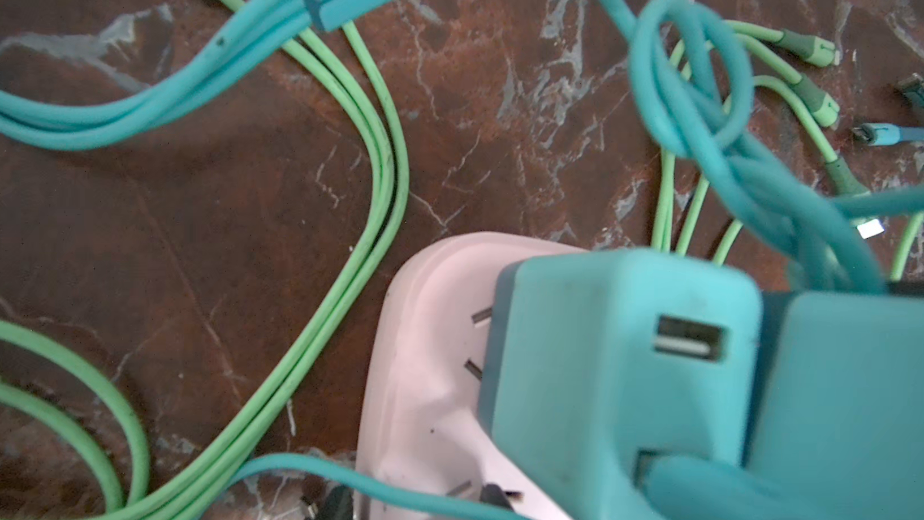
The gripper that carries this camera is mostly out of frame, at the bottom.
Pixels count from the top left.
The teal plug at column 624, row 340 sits 7cm from the gripper's fingertips.
